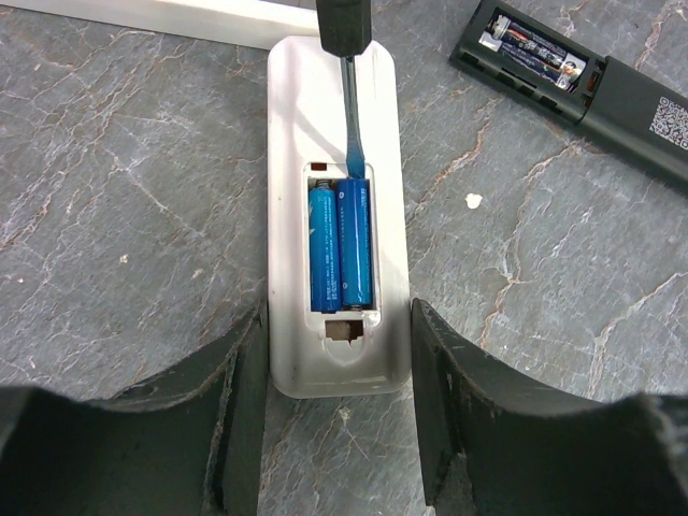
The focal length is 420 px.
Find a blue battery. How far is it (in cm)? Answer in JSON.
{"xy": [352, 190], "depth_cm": 14.6}
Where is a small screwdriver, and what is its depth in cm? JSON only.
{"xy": [345, 24], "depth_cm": 10.2}
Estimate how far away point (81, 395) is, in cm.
14.0
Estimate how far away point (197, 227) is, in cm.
15.6
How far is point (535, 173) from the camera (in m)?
0.18
